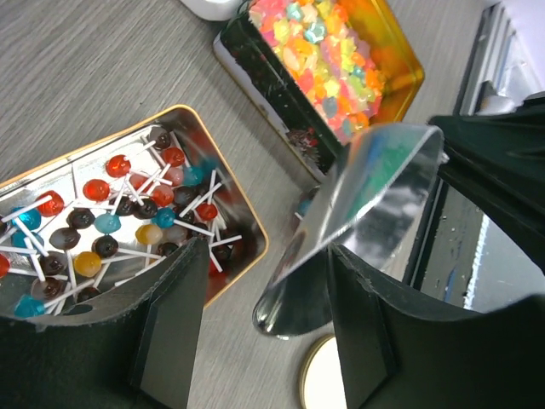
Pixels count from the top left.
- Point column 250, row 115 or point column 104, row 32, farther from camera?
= point column 250, row 115
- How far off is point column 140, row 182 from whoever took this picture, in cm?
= 22.3
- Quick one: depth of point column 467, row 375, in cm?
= 4.9
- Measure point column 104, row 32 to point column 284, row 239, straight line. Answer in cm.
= 21.0
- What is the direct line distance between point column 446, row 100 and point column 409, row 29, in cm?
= 12.2
